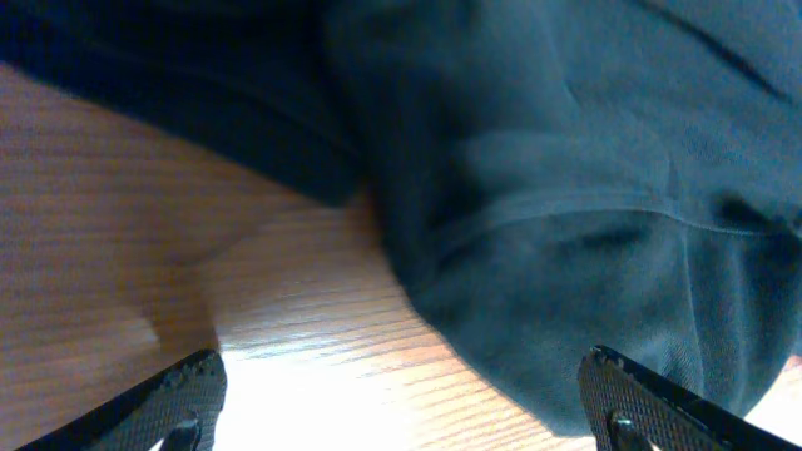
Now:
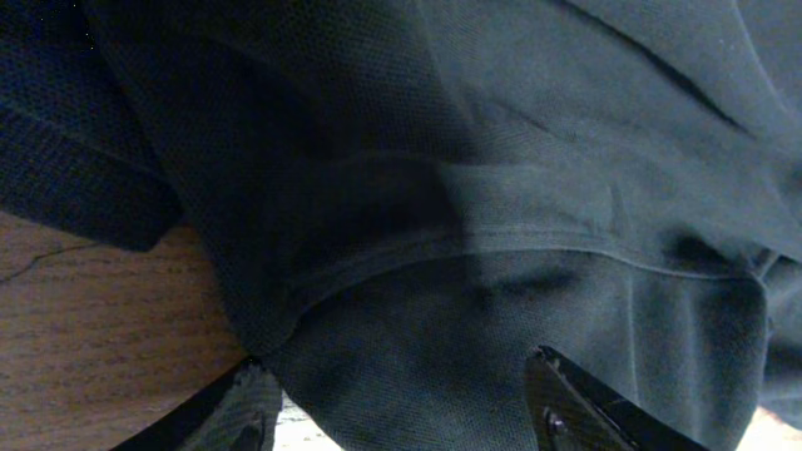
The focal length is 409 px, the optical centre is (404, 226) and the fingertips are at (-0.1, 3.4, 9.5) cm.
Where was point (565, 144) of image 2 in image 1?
[634, 121]
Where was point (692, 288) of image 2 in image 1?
[739, 243]
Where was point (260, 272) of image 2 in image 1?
[412, 228]
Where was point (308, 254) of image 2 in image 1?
[440, 214]
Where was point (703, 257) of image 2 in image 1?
[747, 217]
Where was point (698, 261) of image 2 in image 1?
[743, 220]
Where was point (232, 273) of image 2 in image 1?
[395, 228]
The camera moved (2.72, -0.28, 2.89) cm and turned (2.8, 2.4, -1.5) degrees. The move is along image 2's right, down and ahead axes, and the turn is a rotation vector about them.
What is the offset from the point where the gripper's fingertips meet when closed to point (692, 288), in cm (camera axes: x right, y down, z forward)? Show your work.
Match in image 1: (739, 243)
Lens distortion: small, but the shift is too small to rely on once the turn is undone
Estimated depth: about 17.8 cm
Right of the camera: about 12.7 cm
Down from the camera: about 2.8 cm
Offset = (right, down, depth) - fingertips = (12.7, 2.8, 17.8) - (-0.1, 3.4, 9.5) = (12.8, -0.6, 8.3) cm
Would the fingertips close on that exact spot? no
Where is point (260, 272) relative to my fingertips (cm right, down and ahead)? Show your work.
Match in image 1: (412, 228)
Lens distortion: small
Corrected for the turn = (412, 228) rotated by (-2.8, -2.4, 1.5) degrees = (395, 248)
Parallax in x = 395 - 260 = 135 px
Pixels from centre = 395 - 404 = -9 px
Depth = (focal length * move right - pixels from centre * move ahead) / parallax = (409 * 2.72 - (-9) * 2.89) / 135 = (1112.48 - (-26.01)) / 135 = 1138.49 / 135 = 8.4 cm
Right of the camera = (x - centre x) * depth / focal length = (260 - 404) * 8.4 / 409 = -3.0 cm
Down from the camera = (y - centre y) * depth / focal length = (272 - 226) * 8.4 / 409 = 0.9 cm
Offset = (right, down, depth) - fingertips = (-3.0, 0.9, 8.4) - (-0.1, 3.4, 9.5) = (-2.9, -2.5, -1.1) cm
Would the fingertips close on that exact spot? no
